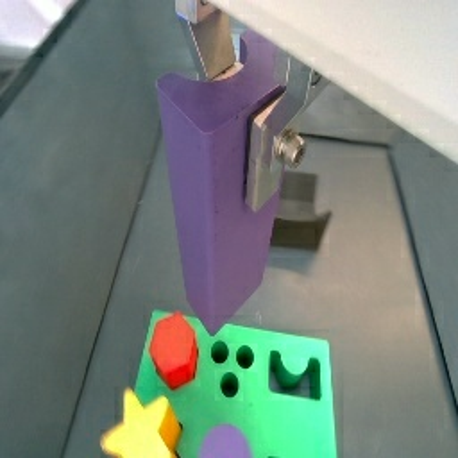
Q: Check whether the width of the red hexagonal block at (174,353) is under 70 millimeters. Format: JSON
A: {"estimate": true}
